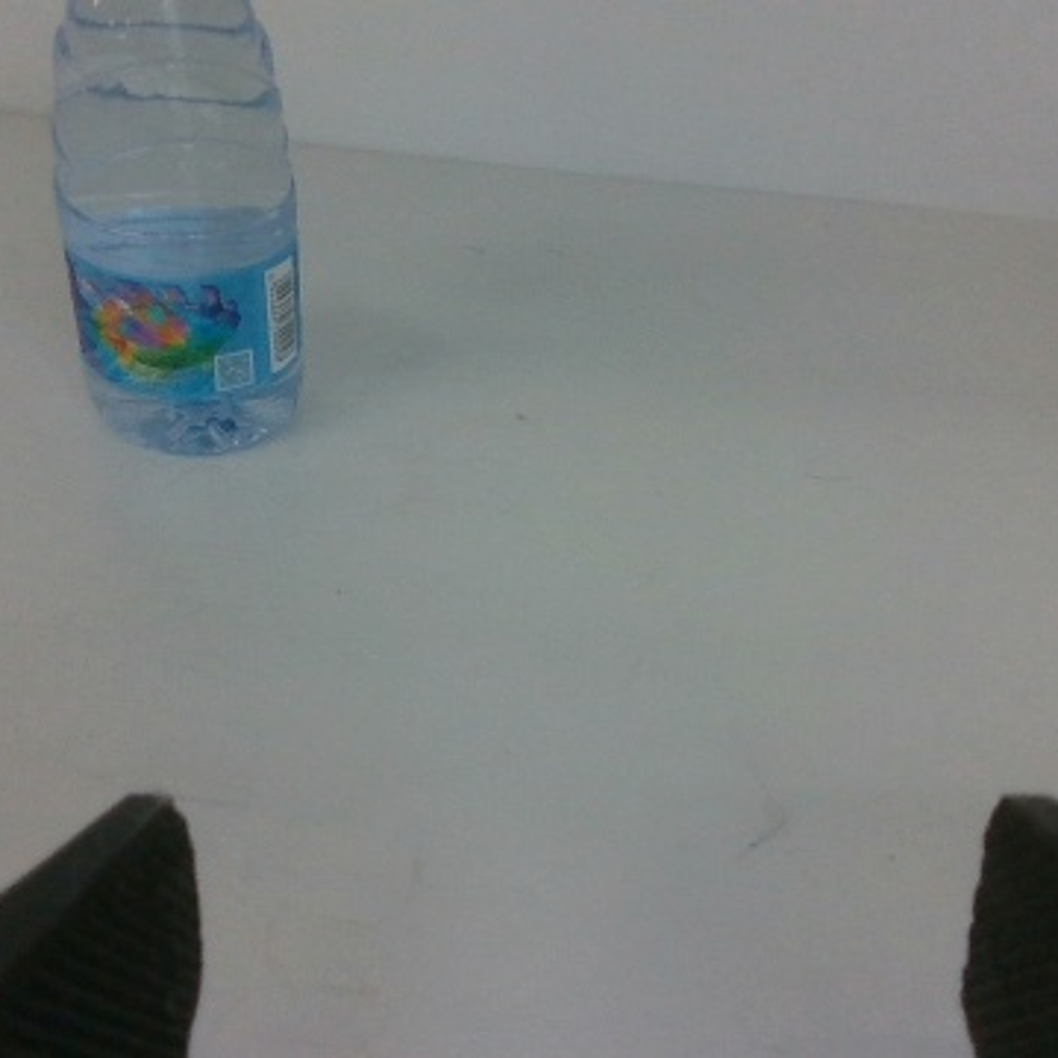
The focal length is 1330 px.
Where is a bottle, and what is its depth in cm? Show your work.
Location: (174, 180)
Endpoints: (61, 231), (296, 219)
Span in the image = sqrt((296 - 61)**2 + (231 - 219)**2) = 235 px
Actual span ~ 6.4 cm
Depth = focal length * actual span / span in the image = 1330 * 6.4 / 235 = 36.2 cm
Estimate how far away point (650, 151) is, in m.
0.600
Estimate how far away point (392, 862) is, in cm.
28.8
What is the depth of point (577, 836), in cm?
29.8
